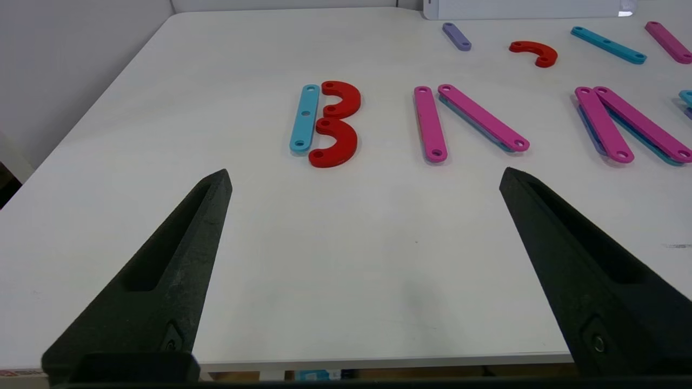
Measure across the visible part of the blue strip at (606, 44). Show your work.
Physical span ≈ 10.1 cm
Endpoints: (572, 29), (644, 61)
Apparent span = sqrt((644 - 572)^2 + (61 - 29)^2) = 79 px
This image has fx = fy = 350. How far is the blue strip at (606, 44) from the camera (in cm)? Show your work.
Depth = focal length * physical span / apparent span = 350 * 10.1 / 79 = 44.7 cm
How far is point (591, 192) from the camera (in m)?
0.291
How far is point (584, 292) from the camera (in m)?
0.079
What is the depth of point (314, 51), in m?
0.478
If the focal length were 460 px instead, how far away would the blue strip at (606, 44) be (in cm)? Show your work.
Depth = focal length * physical span / apparent span = 460 * 10.1 / 79 = 58.8 cm
